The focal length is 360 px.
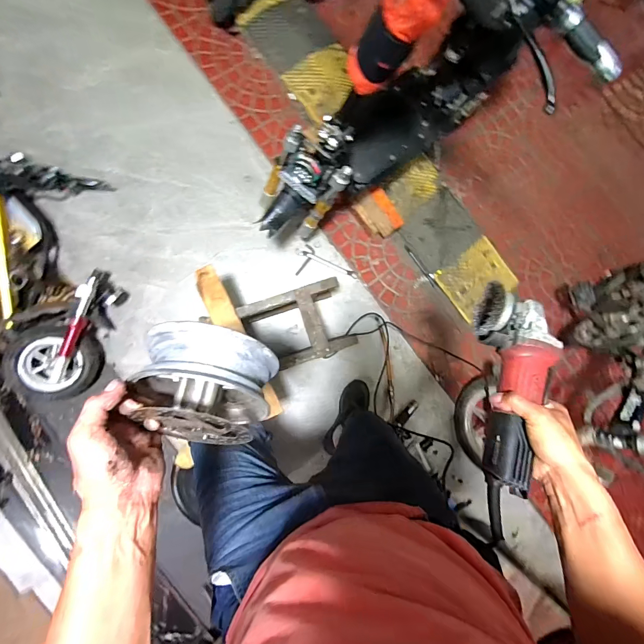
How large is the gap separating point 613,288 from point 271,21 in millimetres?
1722

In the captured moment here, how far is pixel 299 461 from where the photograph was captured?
1301mm

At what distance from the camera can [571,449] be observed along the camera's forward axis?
42.8 cm

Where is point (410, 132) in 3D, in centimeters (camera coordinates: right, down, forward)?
(30.3, -64.9, 121.8)

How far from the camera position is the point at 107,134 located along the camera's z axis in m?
1.286

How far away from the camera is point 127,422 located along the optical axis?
0.397 m

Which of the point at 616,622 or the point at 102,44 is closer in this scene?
the point at 616,622

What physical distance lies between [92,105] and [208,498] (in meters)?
1.449

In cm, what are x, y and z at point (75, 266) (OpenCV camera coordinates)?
(-88.4, -20.1, 127.8)

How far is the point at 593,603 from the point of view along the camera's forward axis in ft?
1.162

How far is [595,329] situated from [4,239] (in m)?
1.973

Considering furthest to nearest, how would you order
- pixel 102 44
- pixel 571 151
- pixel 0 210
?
1. pixel 571 151
2. pixel 102 44
3. pixel 0 210

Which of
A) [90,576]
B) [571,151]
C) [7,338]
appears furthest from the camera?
[571,151]

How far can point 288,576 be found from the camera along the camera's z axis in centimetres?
34.5

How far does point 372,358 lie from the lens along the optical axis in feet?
4.342

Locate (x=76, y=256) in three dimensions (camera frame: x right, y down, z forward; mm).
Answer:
(-888, -236, 1287)

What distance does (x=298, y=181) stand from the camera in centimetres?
92.6

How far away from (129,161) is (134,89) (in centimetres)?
29.2

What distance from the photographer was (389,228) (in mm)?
1291

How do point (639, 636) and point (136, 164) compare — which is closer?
point (639, 636)

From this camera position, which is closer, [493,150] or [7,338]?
[7,338]

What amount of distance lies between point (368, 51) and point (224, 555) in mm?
911

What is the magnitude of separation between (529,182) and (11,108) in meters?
2.013
